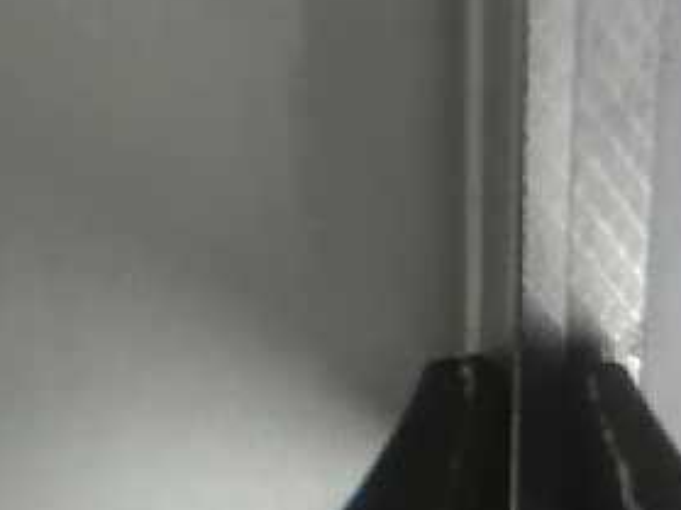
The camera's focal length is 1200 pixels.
Estimate how far from the lens the spot at pixel (394, 179) is.
12.1 centimetres.

Tell me the distance from the camera to the spot at pixel (303, 303).
12.9 centimetres.

Can you tell me whether the spot at pixel (106, 428) or the spot at pixel (567, 179) is closer to the camera?
The spot at pixel (567, 179).

Checking: how far is the spot at pixel (394, 91) from my camera right now?
11.6 centimetres.

How far does the camera sit from the spot at pixel (543, 474)?
12.2 centimetres.

